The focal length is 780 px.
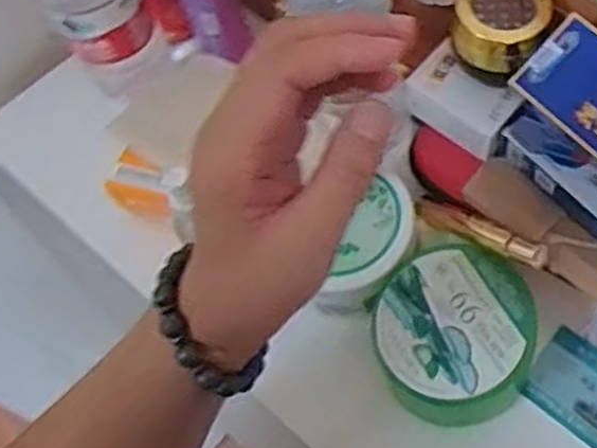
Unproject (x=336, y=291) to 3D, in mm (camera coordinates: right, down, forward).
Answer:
(26, 41, 508)

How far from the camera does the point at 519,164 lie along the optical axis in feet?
1.601

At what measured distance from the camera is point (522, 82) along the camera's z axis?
44.6 cm

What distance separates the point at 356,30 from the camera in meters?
0.277

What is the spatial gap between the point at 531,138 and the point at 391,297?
0.132 m

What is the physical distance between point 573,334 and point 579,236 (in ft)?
0.254

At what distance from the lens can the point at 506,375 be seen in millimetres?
452

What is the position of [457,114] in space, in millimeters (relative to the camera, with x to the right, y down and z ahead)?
(103, -70, 499)

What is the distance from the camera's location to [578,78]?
1.415ft

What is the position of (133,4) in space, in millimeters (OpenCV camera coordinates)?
(-116, -158, 581)

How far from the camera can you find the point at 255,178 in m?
0.283

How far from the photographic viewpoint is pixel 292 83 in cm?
27.1

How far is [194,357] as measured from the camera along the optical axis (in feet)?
1.104

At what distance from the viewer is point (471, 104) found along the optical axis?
1.629ft
